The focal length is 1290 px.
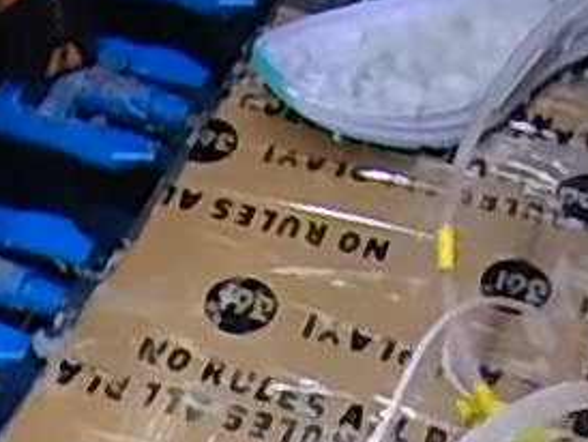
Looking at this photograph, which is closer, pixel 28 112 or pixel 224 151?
pixel 224 151

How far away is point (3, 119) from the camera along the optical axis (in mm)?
775

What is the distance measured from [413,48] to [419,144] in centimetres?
6.3

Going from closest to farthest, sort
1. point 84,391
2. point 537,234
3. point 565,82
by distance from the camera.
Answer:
point 84,391
point 537,234
point 565,82

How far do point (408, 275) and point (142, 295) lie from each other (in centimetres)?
13.0

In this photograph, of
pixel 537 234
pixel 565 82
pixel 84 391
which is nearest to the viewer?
pixel 84 391

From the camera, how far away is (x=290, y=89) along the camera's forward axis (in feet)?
2.20

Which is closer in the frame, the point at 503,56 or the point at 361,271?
the point at 361,271

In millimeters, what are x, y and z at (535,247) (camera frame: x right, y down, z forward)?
(123, 14, 653)

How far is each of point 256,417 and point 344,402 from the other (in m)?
0.04

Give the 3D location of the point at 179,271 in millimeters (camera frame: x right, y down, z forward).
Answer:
(-56, 25, 644)

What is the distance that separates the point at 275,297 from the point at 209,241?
1.94 inches

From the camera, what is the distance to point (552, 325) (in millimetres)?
623

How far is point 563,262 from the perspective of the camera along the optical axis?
2.112ft

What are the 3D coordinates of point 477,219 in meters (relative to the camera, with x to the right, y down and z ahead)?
(0.095, 0.000, 0.664)

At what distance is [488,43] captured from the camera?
2.354 ft

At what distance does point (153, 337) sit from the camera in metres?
0.62

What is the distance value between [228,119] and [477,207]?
14.8 centimetres

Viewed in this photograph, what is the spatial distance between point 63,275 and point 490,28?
271mm

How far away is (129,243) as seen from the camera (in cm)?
65.5

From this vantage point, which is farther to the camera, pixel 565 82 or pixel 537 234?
pixel 565 82

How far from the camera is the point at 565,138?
70.7cm

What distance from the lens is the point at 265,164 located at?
2.277ft
